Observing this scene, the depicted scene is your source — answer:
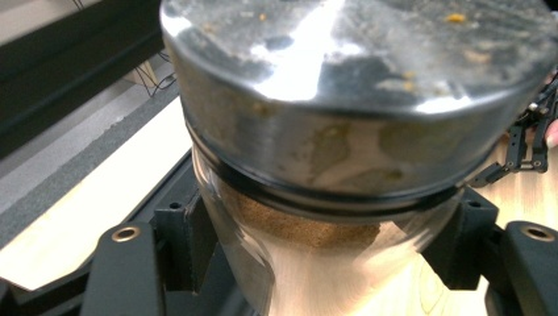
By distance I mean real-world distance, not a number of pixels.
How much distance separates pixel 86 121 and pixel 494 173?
1733mm

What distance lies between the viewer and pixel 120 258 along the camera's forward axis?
0.06 metres

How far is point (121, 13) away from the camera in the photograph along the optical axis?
0.24m

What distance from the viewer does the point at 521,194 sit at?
0.31 m

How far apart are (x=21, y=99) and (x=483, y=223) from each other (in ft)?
0.88

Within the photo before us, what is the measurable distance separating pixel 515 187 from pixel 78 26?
0.45 m

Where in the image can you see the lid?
[355, 84]

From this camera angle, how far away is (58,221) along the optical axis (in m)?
0.34

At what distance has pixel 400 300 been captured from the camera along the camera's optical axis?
0.818 ft

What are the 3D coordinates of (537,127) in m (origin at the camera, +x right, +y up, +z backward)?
(0.261, 0.032, -0.287)

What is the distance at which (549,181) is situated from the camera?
318 mm

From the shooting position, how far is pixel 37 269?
0.30 meters

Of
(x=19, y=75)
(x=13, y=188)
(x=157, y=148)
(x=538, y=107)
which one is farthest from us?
(x=13, y=188)

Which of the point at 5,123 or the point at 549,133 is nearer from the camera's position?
the point at 5,123

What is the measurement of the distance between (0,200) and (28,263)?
1203mm

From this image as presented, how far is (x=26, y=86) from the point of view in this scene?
0.647 feet

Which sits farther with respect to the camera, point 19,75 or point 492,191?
point 492,191

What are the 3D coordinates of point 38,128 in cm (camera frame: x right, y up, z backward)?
(-17.8, 2.2, -20.9)
